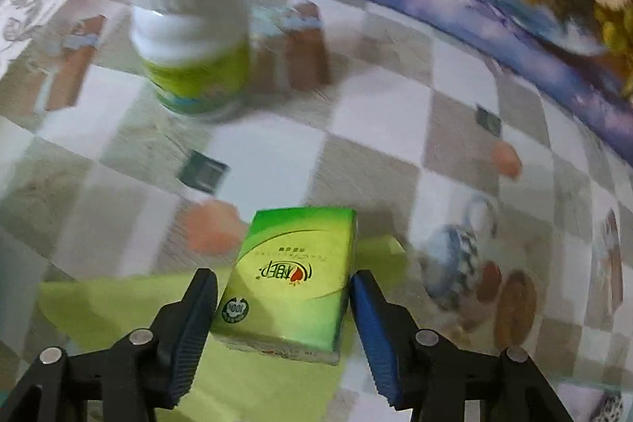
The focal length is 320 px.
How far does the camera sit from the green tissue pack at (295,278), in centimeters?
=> 11.2
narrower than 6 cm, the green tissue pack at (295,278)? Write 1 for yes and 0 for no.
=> 1
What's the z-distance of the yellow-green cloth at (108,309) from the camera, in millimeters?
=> 143
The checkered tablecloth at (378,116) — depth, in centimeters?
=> 19.4
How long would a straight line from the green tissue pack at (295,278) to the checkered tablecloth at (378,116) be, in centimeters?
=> 12.7
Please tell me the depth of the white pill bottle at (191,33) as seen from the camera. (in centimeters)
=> 11.8
